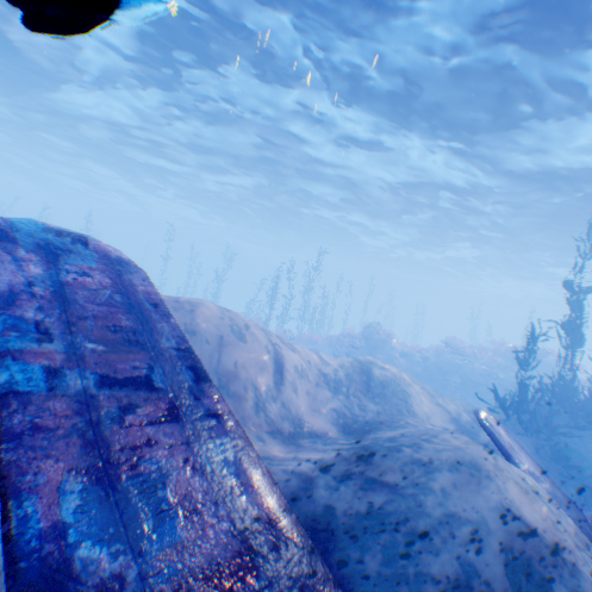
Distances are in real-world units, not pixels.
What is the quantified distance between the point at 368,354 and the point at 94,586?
2187cm

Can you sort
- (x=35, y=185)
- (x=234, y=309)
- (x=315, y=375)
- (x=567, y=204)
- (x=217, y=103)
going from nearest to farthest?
(x=315, y=375)
(x=217, y=103)
(x=567, y=204)
(x=35, y=185)
(x=234, y=309)

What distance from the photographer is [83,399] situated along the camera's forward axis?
345cm

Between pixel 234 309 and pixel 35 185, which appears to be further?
pixel 234 309

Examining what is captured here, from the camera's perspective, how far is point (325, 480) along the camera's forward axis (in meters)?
5.27

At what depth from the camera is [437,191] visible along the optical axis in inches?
919

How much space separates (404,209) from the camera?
93.9 feet

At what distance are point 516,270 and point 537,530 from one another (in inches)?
1675

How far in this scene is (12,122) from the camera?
102ft

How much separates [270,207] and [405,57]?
27.3m

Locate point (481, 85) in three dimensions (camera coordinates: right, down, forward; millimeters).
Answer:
(6656, -7544, 12585)

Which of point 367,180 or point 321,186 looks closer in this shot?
point 367,180

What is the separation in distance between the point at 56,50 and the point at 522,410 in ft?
79.6

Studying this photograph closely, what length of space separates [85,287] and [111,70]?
19.2 meters

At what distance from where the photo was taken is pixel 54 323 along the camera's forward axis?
3748 mm

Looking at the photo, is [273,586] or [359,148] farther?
[359,148]

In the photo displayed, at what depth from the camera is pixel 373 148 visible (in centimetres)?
1966

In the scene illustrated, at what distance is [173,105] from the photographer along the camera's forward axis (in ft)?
67.9

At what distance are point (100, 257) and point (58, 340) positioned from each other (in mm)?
1440

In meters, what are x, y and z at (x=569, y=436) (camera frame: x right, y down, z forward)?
(8.02, 4.07, 10.77)

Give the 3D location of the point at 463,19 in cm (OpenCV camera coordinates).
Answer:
(486, -799, 1009)

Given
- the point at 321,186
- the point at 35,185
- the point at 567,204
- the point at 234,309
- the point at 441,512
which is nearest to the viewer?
the point at 441,512

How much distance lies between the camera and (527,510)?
191 inches
